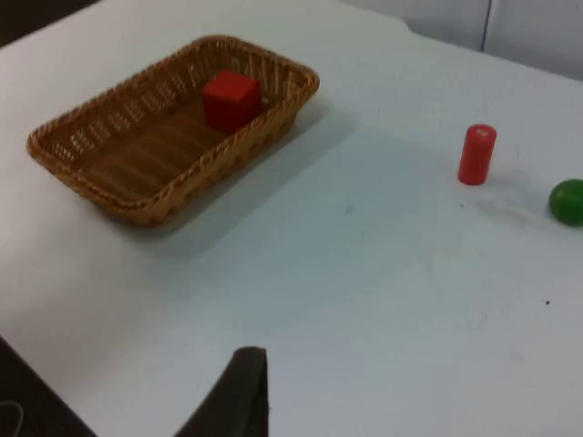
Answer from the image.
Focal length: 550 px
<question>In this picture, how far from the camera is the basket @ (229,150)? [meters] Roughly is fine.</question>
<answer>0.57 m</answer>
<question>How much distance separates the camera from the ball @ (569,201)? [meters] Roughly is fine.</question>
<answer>0.52 m</answer>
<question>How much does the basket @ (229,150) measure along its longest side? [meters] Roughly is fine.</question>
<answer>0.29 m</answer>
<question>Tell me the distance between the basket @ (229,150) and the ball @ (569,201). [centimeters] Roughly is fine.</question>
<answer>33 cm</answer>
